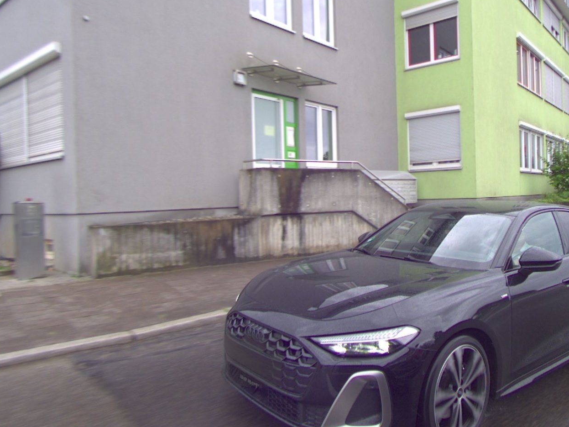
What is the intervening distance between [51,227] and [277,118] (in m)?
5.13

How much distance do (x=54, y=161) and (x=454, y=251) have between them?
6764 mm

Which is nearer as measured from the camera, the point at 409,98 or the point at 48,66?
the point at 48,66

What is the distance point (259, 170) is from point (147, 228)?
240cm

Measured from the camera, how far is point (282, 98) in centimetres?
1094

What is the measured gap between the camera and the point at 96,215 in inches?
309

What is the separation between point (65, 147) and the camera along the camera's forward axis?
25.5ft

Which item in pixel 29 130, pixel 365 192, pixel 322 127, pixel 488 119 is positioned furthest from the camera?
pixel 488 119

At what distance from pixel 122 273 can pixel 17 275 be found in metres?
1.48

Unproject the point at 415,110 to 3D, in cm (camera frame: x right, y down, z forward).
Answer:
(421, -316, 1402)

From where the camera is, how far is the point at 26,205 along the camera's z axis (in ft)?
24.8

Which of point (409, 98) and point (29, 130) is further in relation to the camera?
point (409, 98)

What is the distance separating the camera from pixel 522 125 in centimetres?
1623

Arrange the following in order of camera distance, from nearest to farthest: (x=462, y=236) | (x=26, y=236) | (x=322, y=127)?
(x=462, y=236)
(x=26, y=236)
(x=322, y=127)

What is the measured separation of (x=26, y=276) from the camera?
7.56 metres

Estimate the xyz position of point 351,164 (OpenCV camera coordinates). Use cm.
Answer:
(193, -133, 1275)

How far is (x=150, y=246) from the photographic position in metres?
8.03

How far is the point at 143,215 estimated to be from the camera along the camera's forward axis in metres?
8.45

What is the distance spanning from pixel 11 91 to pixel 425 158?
10.8 meters

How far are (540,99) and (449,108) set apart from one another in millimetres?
7589

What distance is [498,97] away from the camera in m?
14.2

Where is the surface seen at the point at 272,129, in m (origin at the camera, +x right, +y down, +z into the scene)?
(-0.26, -1.92, 10.73)

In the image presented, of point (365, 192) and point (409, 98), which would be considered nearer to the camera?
point (365, 192)
